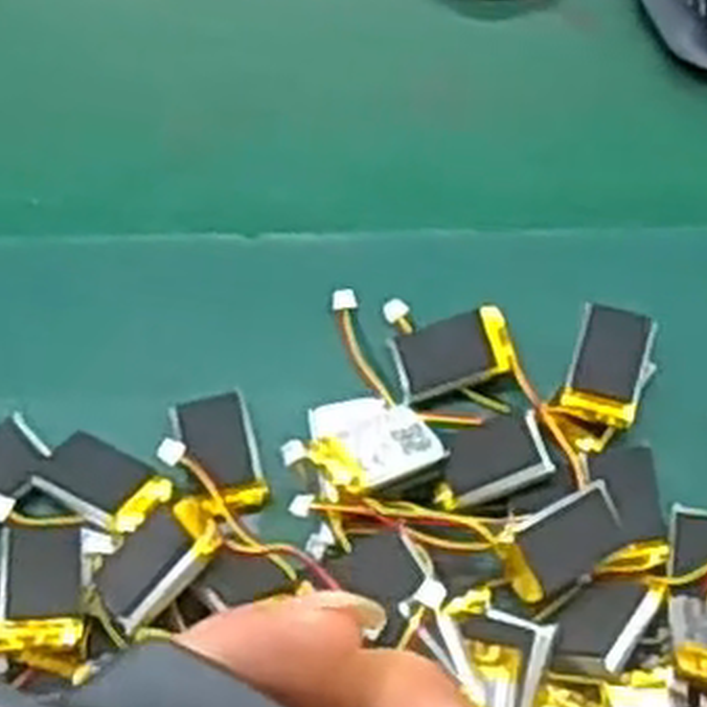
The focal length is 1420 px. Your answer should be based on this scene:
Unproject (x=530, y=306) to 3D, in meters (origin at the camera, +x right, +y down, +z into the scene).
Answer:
(0.050, -0.013, 0.402)

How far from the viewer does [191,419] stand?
38.7cm

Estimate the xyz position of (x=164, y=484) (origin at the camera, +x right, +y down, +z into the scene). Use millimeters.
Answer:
(-49, 34, 379)

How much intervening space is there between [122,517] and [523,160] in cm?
16.2

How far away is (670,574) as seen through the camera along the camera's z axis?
0.358m

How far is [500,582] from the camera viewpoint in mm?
357

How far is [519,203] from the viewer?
0.424 m

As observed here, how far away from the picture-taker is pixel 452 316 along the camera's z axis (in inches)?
15.67

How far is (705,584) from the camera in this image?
352 mm

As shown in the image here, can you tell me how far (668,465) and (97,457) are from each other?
15.2 centimetres

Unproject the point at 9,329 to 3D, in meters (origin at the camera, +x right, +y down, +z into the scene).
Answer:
(-0.094, -0.007, 0.407)

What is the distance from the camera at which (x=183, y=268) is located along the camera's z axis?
1.342 ft

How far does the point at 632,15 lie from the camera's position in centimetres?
45.7

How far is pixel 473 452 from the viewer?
371 millimetres

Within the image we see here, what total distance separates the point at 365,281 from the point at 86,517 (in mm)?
100

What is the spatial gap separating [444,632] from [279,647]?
148 mm

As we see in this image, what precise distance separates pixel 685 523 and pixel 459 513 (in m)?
0.059
